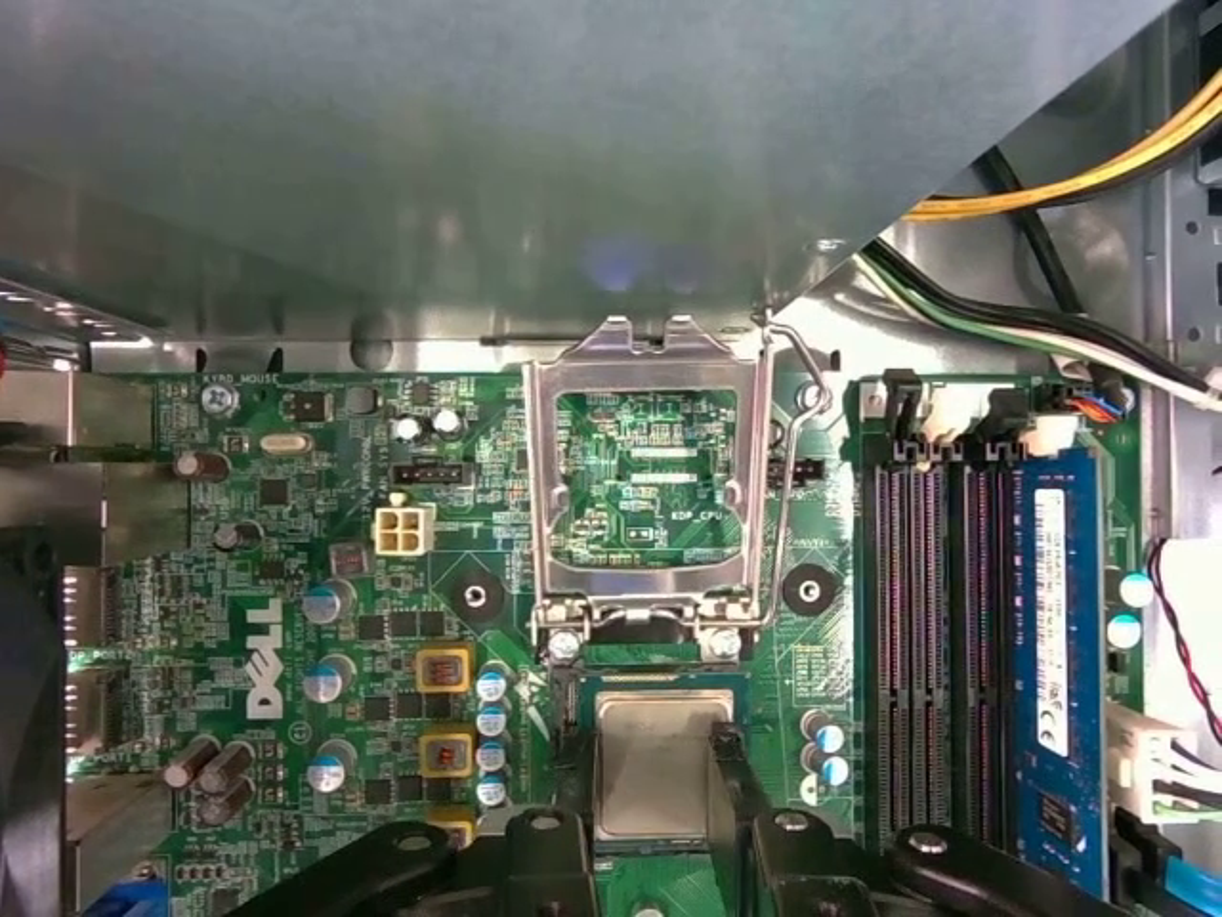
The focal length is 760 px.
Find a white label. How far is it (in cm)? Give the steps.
Position in the image: (1051, 501)
Endpoints: (1049, 489), (1053, 751)
Size in the image = √((1053 - 1049)² + (751 - 489)²) = 262 px
Actual size ≈ 5.4 cm
Distance = focal length · actual size / size in the image = 760 · 5.4 / 262 = 15.7 cm
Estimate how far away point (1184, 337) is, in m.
0.183
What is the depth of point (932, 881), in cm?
9.6
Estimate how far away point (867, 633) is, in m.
0.173
